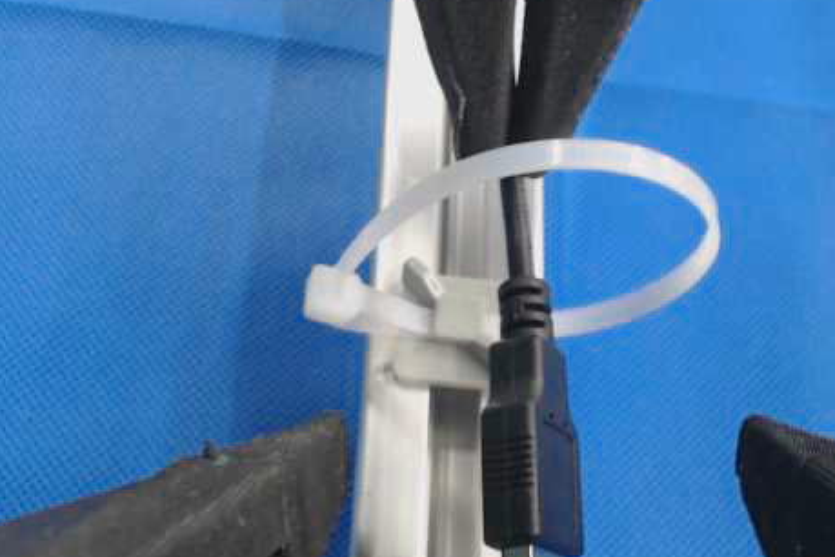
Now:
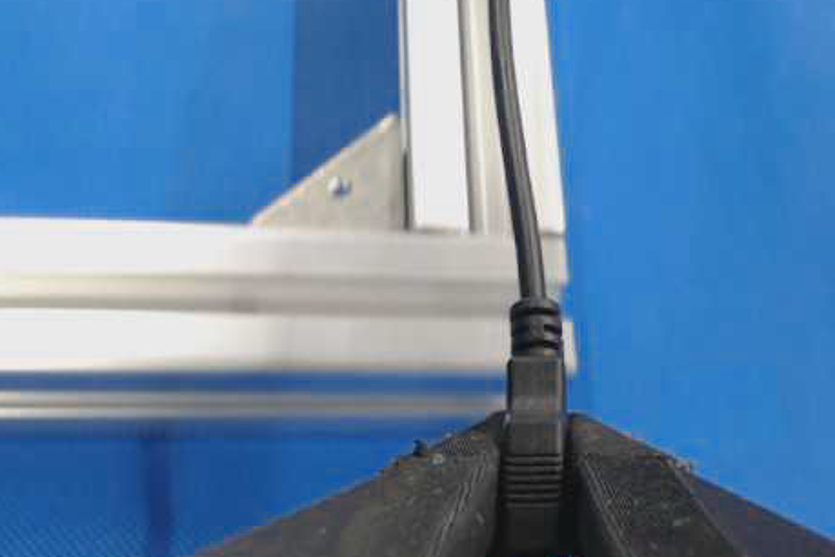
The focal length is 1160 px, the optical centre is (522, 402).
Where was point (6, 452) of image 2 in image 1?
out of view
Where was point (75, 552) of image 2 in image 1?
out of view
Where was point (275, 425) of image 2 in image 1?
out of view
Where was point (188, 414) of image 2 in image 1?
out of view
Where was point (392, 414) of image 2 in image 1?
out of view
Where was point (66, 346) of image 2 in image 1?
out of view
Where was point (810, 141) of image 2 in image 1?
out of view
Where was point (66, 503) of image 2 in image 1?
out of view
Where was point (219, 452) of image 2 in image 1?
out of view
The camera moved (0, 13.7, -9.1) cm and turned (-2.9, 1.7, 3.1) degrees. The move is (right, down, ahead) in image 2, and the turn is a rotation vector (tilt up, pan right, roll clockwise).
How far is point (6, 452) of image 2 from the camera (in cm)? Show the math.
Match in image 1: out of view, so can't triangulate
Depth by eye ~ 21.5 cm
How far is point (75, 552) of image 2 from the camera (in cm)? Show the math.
Match in image 1: out of view, so can't triangulate
Depth by eye ~ 21.0 cm
